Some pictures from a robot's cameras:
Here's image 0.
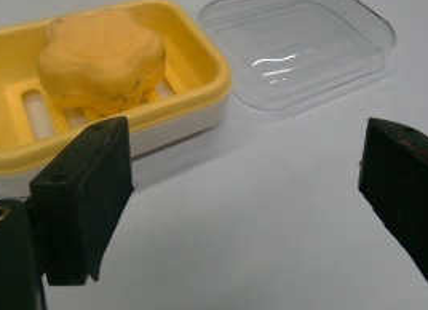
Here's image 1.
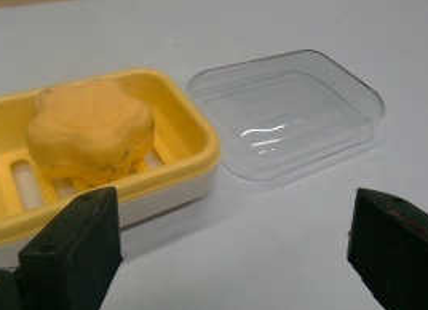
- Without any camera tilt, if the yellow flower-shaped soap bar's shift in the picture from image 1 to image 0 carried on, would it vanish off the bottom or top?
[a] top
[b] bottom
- a
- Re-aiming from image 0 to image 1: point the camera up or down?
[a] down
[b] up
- b
